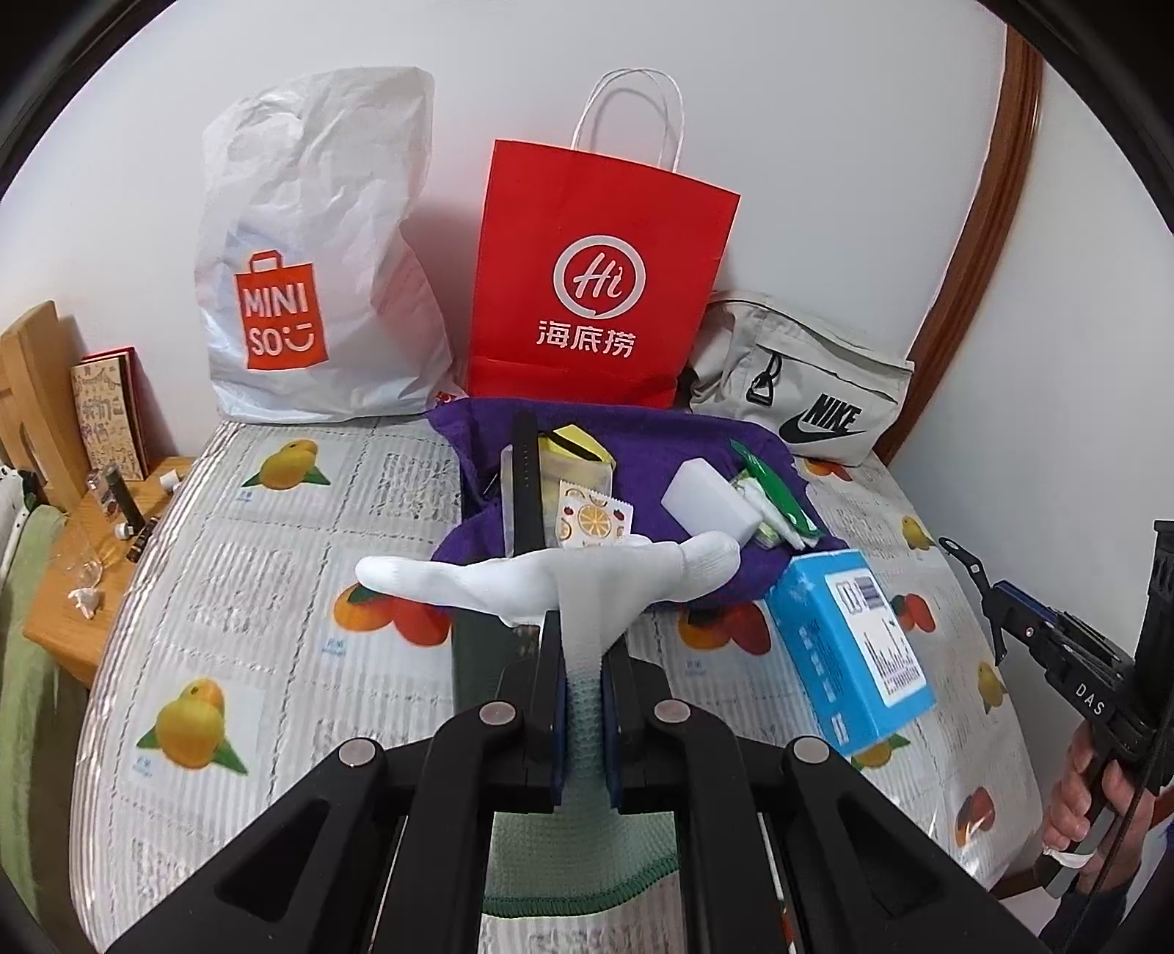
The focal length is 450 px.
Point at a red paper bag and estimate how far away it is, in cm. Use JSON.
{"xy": [601, 253], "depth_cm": 35.9}
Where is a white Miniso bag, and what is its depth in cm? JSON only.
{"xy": [323, 323], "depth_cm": 28.9}
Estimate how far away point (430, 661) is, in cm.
26.2
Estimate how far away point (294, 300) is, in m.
0.267
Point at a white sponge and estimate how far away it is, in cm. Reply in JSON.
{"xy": [698, 498], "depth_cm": 36.7}
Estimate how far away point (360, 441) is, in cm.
38.0
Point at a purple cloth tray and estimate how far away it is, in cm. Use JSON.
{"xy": [646, 442], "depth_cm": 46.3}
